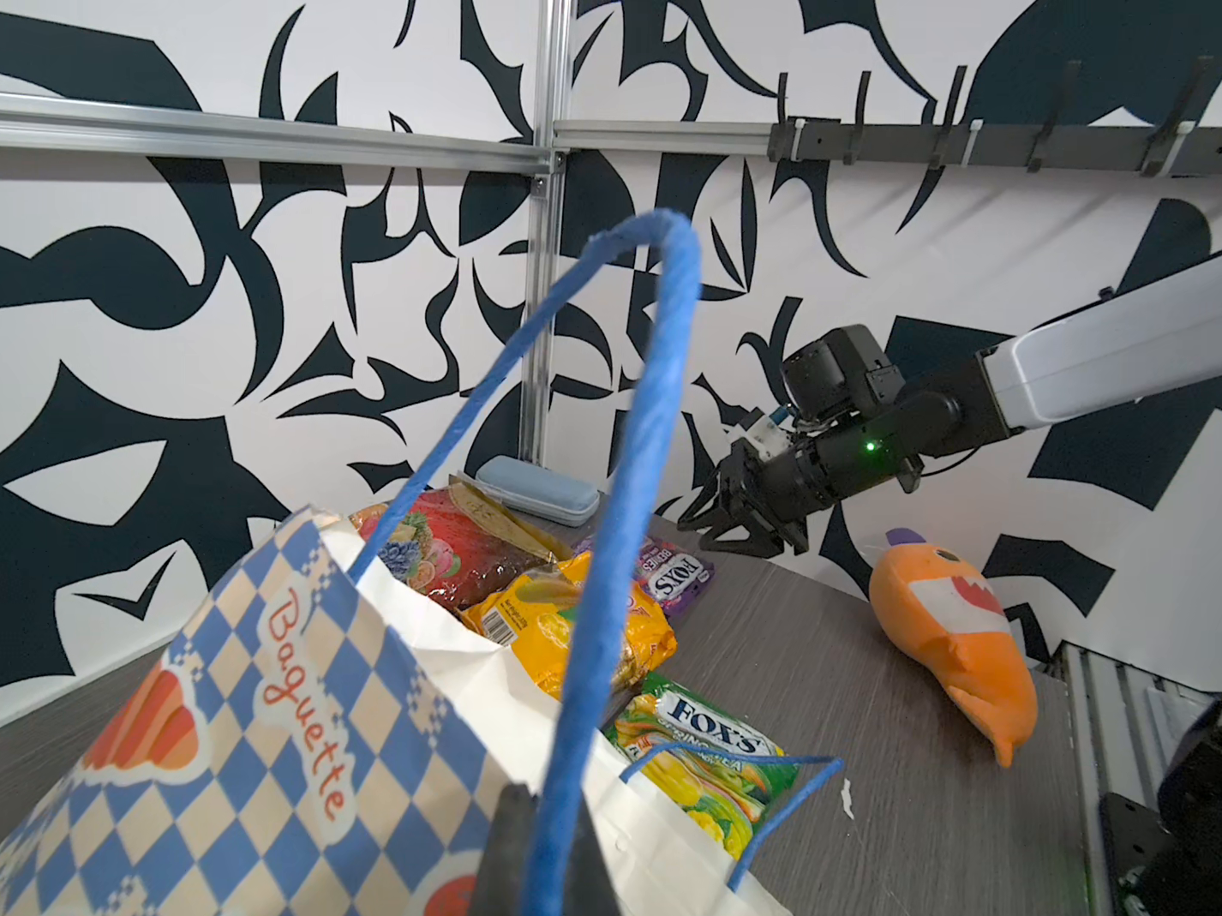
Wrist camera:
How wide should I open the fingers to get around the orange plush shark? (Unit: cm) 8.4 cm
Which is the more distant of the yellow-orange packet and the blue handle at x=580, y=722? the yellow-orange packet
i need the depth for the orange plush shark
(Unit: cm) 54.5 cm
